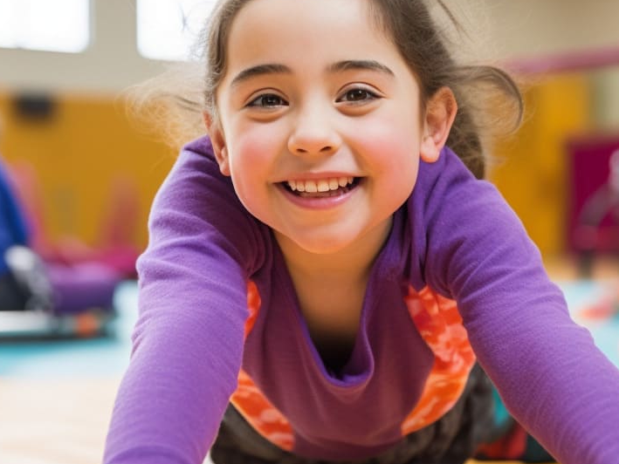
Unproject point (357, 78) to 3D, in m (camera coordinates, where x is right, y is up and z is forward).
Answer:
(0.05, 0.16, 1.18)

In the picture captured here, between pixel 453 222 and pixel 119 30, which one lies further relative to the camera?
pixel 119 30

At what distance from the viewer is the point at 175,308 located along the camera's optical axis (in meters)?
1.13

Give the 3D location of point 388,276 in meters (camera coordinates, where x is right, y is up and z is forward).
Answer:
(0.09, -0.05, 1.29)

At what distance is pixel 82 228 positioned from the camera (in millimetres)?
10926

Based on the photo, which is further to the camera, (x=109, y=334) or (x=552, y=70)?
(x=552, y=70)

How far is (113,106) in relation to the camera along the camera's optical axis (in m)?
11.1

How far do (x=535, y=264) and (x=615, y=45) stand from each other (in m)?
14.1

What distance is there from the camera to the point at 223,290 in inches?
46.1

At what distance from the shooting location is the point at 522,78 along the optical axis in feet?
5.53

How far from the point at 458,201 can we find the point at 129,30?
11666 millimetres

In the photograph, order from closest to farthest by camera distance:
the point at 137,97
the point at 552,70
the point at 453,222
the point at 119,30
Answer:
the point at 453,222 < the point at 137,97 < the point at 552,70 < the point at 119,30

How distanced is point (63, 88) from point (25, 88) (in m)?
0.66

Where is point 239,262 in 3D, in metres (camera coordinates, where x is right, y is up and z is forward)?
(-0.08, -0.03, 1.26)

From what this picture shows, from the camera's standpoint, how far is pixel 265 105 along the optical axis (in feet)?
3.86

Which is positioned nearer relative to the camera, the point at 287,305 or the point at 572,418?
the point at 572,418

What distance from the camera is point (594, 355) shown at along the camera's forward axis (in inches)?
43.3

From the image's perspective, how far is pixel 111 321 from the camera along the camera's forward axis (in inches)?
194

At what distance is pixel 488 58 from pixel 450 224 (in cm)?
32

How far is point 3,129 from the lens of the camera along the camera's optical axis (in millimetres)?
10727

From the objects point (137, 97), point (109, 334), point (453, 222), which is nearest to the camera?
point (453, 222)

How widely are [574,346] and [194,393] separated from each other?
14.2 inches

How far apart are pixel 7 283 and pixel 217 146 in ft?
10.8
